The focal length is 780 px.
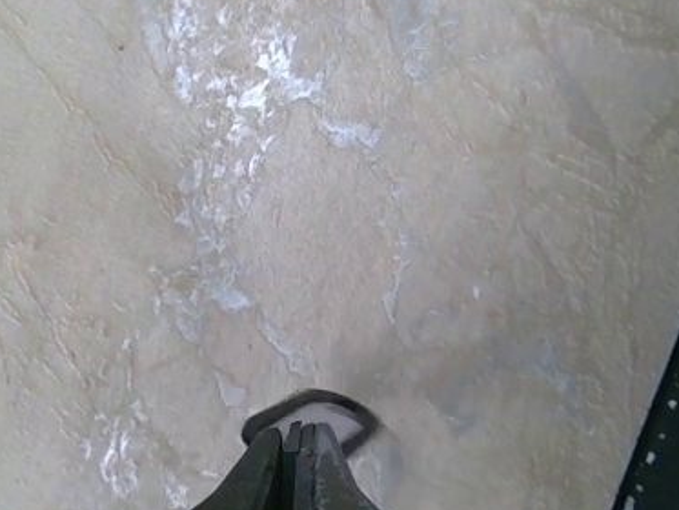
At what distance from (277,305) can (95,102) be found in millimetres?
82

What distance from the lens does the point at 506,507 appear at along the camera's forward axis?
19.4 centimetres

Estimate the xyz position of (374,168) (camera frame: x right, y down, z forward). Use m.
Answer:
(0.009, -0.023, 0.211)

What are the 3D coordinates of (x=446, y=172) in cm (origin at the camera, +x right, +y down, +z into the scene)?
(2.8, -2.1, 20.7)

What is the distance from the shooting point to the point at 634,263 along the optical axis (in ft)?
0.639

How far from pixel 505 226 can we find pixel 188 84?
0.321 ft

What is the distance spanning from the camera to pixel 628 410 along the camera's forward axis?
0.191 meters

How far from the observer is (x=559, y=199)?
200 mm

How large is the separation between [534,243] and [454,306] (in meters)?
0.026

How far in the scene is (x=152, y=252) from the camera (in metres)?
0.222

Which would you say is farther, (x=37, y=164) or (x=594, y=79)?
(x=37, y=164)

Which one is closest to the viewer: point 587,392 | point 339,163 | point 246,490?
point 246,490

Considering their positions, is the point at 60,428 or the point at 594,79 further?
the point at 60,428

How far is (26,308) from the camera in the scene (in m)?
0.229

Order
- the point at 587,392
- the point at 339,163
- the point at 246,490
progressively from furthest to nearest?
the point at 339,163 → the point at 587,392 → the point at 246,490

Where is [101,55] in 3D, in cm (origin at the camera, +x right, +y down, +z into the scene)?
(-7.0, -5.8, 23.3)

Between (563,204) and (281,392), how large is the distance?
8.9 cm

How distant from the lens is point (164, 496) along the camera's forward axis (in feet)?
0.701

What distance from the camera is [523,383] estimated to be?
0.647ft

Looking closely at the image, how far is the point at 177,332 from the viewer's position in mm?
218

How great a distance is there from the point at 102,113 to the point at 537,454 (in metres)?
0.154

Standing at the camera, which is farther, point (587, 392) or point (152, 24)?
point (152, 24)
